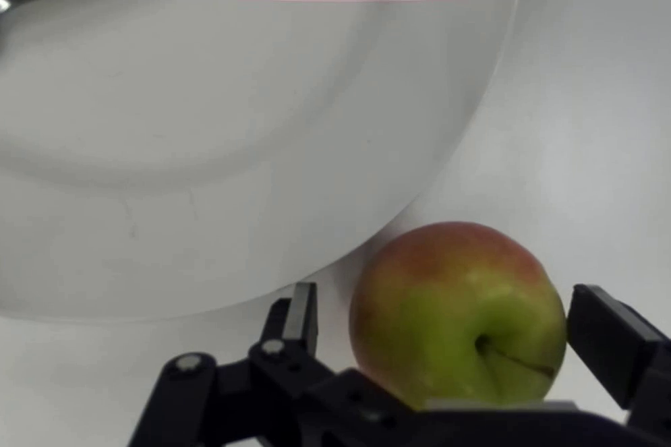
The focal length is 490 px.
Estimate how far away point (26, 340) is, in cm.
17.5
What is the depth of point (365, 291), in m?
0.162
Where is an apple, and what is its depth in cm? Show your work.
Pixel: (459, 315)
Opposite edges: (349, 318), (563, 310)
Size in pixels = sqrt((563 - 349)^2 + (318 - 310)^2) = 214 px
Physical size: about 6.8 cm
Depth = focal length * physical size / size in pixels = 490 * 6.8 / 214 = 15.6 cm
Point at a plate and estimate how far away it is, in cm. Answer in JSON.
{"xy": [183, 142], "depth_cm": 17.6}
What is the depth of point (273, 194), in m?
0.183
